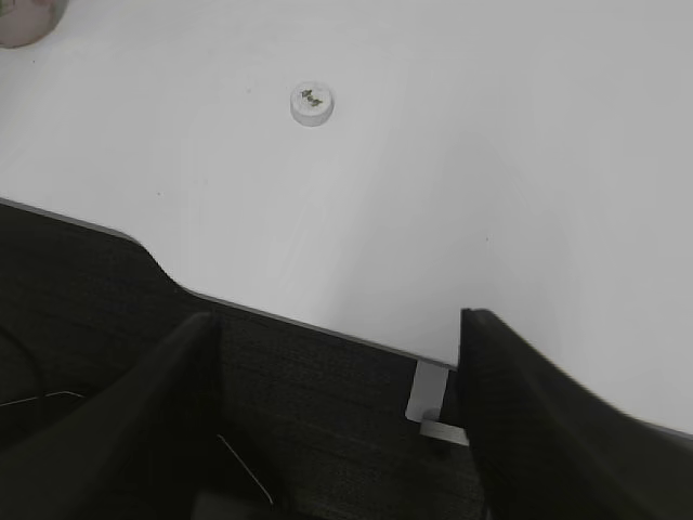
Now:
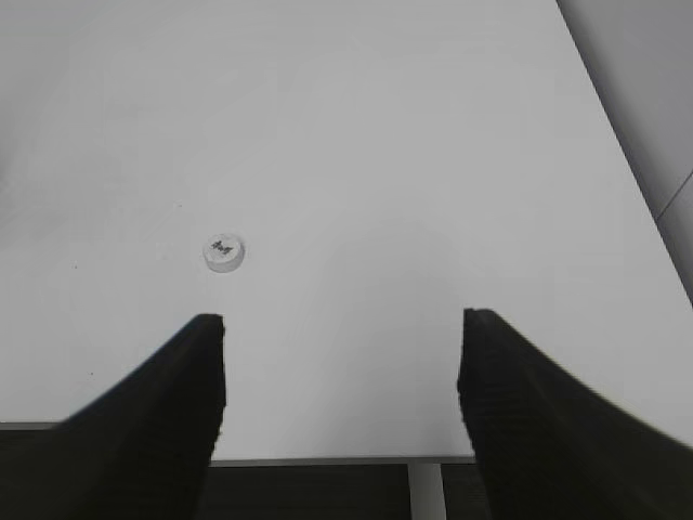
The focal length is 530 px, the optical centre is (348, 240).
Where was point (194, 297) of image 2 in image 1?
[271, 144]
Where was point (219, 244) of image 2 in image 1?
[309, 93]
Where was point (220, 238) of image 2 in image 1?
[311, 87]
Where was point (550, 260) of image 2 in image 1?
[662, 212]
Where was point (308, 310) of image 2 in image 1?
[382, 191]
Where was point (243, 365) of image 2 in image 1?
[303, 229]
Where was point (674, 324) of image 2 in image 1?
out of view
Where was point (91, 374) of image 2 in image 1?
[158, 193]
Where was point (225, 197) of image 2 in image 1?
[327, 40]
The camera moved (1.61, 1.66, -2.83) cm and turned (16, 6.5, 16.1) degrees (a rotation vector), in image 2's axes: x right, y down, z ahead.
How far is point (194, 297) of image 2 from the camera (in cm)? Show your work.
Match in image 1: (271, 144)
Lens distortion: small
Without the rotation = (271, 144) rotated by (-16, -6.5, -16.1) degrees = (206, 325)
Parallax in y = 325 - 297 = 28 px
Pixels from centre = 325 - 240 = 85 px
Depth = (focal length × move down - pixels from centre × move ahead) / parallax = (530 × 1.66 - 85 × (-2.83)) / 28 = (879.8 - (-240.55)) / 28 = 1120.35 / 28 = 40.0 cm
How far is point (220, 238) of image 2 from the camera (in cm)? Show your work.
Match in image 1: (311, 87)
Lens distortion: small
Without the rotation = (311, 87) rotated by (-16, -6.5, -16.1) degrees = (233, 260)
Parallax in y = 260 - 238 = 22 px
Pixels from centre = 260 - 240 = 20 px
Depth = (focal length × move down - pixels from centre × move ahead) / parallax = (530 × 1.66 - 20 × (-2.83)) / 22 = (879.8 - (-56.6)) / 22 = 936.4 / 22 = 42.6 cm
